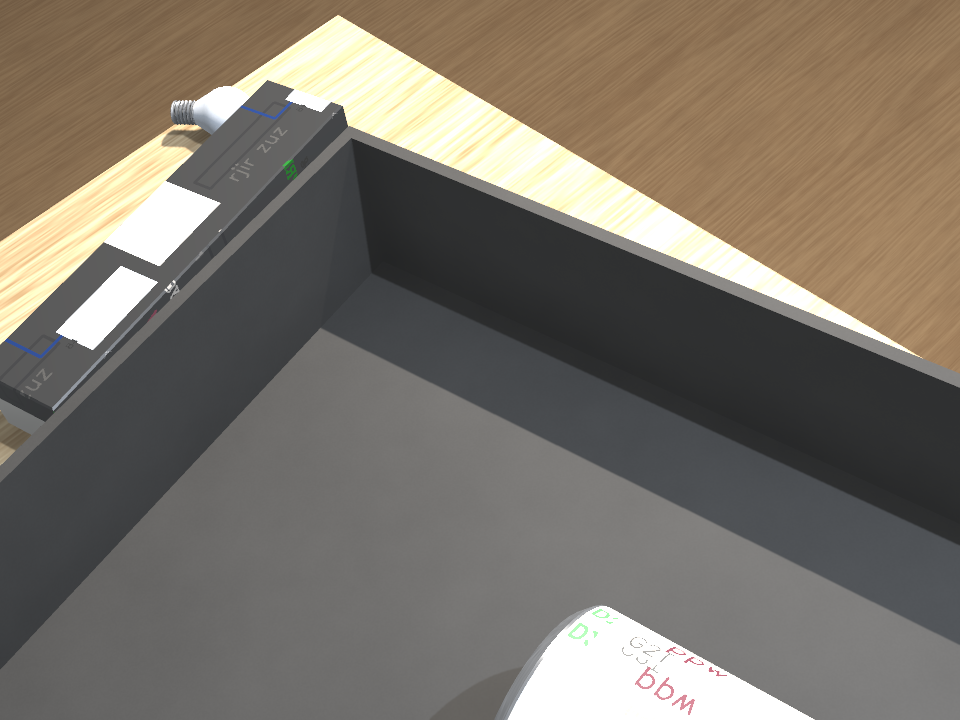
Input: please estimate depth for the bulb located at (208,108)
Report lengths in mm.
Output: about 649 mm
Input: Report the depth value at the point at (622,426). Report lengths in mm.
Output: about 528 mm
Input: For this image, is the box located at (162,248) less than 1300 mm away from the camera? True or false?
Output: true
Input: how far away is the point at (455,175) from the camera in this shot
Report lengths in mm.
Output: about 522 mm
Input: Which is nearer to the camera, would you say: the point at (125,548) or the point at (631,28)?
Output: the point at (125,548)
Input: What's the camera depth reading for the point at (805,178)? Report lengths in mm.
Output: about 1489 mm
Input: Depth to the point at (939,350), please. Report lengths in mm.
Output: about 1323 mm
Input: depth of the point at (398,679)
Report lengths in mm.
Output: about 473 mm
